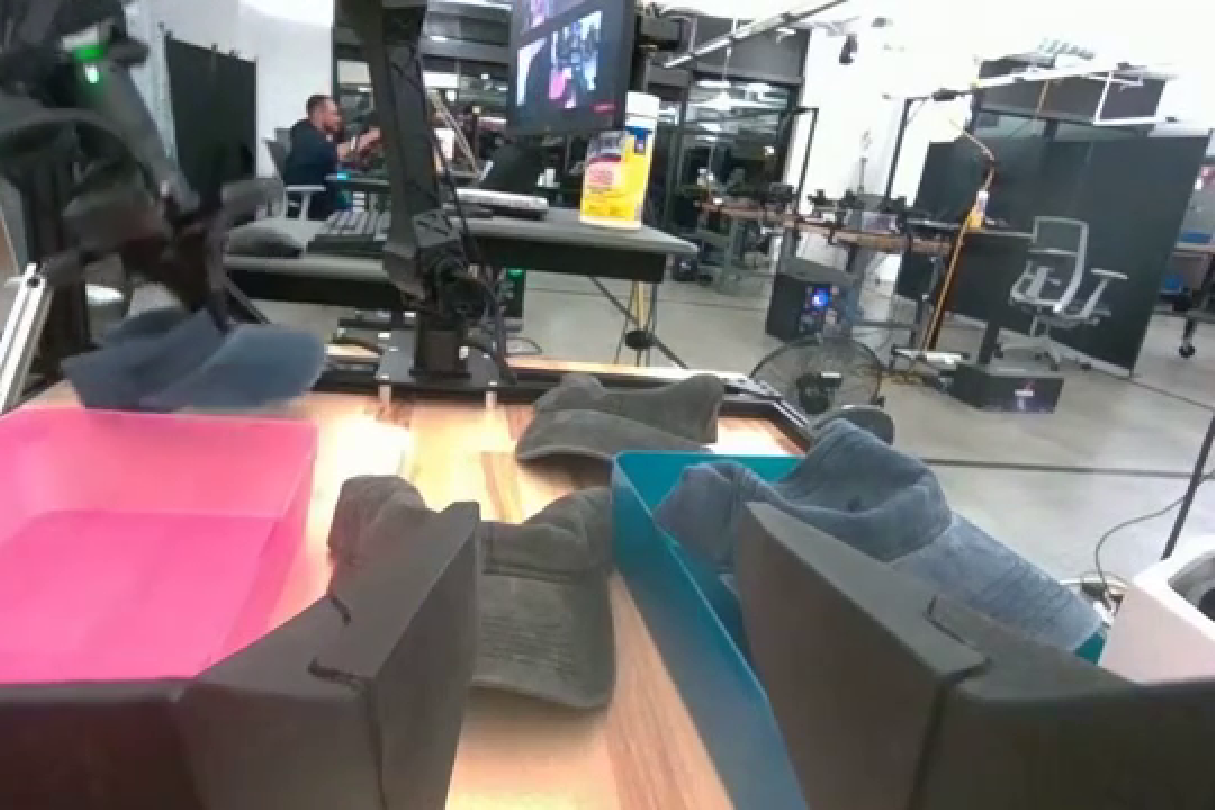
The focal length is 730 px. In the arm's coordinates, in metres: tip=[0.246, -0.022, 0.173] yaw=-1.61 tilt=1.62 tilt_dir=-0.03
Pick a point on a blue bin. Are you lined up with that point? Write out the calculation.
Blue bin: at (685, 599)
Going straight down, the gripper lands: below the image
Gap right in the image ≈ 0.072 m
Gap up in the image ≈ 0.208 m
Image right, in the arm's axes = (cos(yaw), sin(yaw)) = (cos(-1.61), sin(-1.61)) = (-0.039, -0.999)
Image up, in the arm's axes = (-sin(yaw), cos(yaw)) = (0.999, -0.039)
Move = gap right · image right + gap up · image up = 0.072 · (-0.039, -0.999) + 0.208 · (0.999, -0.039) = (0.205, -0.080) m
Goal = tip + move = (0.246, -0.022) + (0.205, -0.080) = (0.451, -0.102) m
Distance to move = √(0.205² + (-0.080)²) = 0.220 m
Lined up (within 0.02 m)? 0.220 ≥ 0.02, so no
